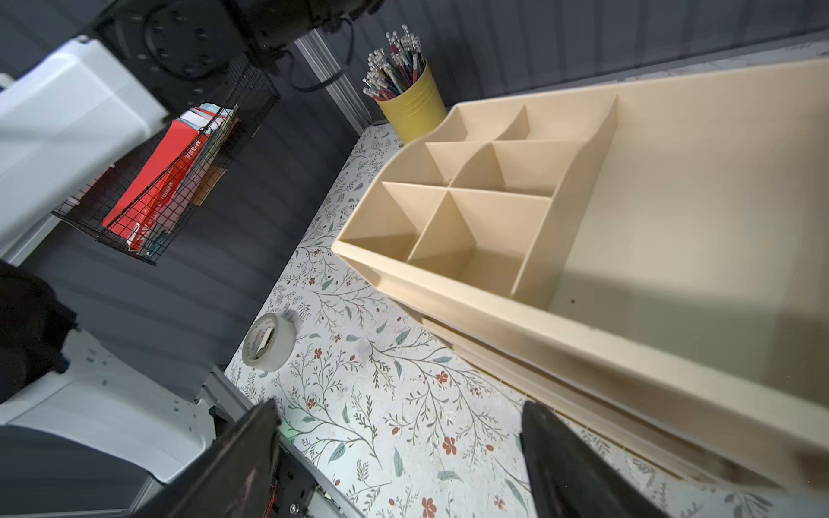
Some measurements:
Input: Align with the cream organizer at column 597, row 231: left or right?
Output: right
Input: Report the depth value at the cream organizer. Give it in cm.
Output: 16.7
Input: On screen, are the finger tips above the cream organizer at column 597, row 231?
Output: no
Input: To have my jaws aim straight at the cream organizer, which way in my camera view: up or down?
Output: up
